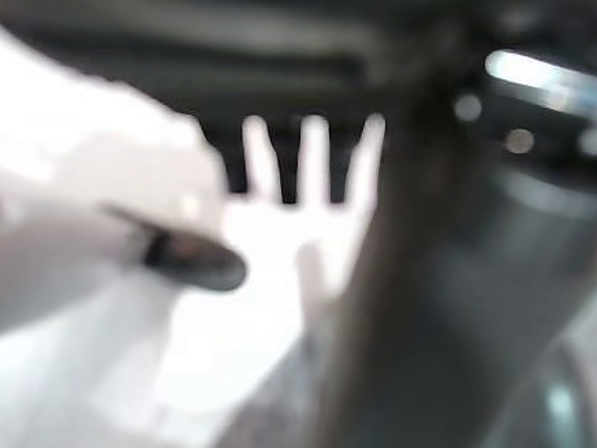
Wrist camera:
[INFO] range to the point at (131, 90): 0.061 m
[INFO] the point at (585, 204) depth estimate: 0.046 m
[INFO] spatial distance the point at (500, 373) to the point at (209, 316): 0.468 m
